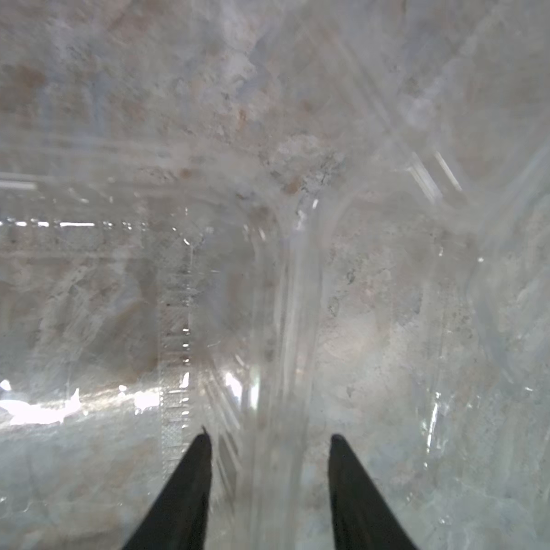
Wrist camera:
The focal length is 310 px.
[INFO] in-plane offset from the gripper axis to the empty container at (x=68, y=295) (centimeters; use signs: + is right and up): [-7, 3]
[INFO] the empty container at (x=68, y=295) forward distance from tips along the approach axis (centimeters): 3
